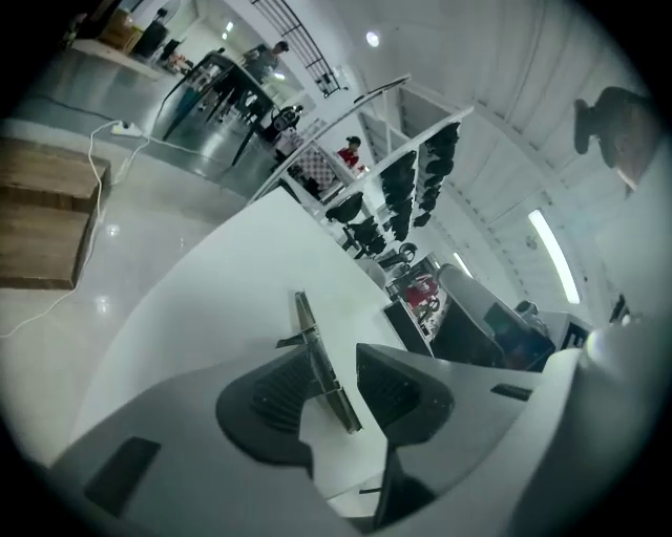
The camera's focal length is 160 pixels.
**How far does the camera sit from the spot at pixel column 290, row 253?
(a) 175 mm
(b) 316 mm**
(b)

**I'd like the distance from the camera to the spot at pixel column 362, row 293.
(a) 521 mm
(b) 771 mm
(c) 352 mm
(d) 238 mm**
(a)

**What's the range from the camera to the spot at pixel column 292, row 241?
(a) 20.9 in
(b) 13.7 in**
(b)

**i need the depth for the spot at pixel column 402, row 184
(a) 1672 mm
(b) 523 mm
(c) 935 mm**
(c)

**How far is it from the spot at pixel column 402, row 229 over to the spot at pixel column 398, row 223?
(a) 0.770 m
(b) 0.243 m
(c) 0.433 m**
(b)

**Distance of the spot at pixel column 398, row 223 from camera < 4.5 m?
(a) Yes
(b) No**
(a)

